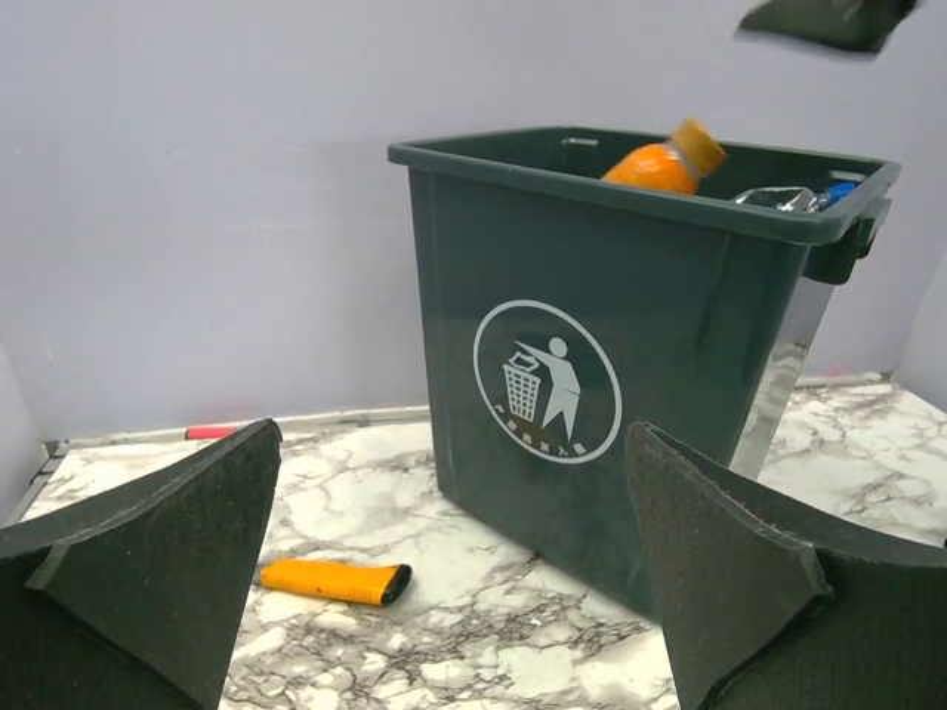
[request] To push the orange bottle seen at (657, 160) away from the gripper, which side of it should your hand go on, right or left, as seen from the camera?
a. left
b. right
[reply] a
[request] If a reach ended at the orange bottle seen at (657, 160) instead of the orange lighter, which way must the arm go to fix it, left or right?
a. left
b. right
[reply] a
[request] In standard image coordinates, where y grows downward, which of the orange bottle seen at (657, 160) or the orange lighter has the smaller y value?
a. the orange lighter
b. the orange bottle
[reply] b
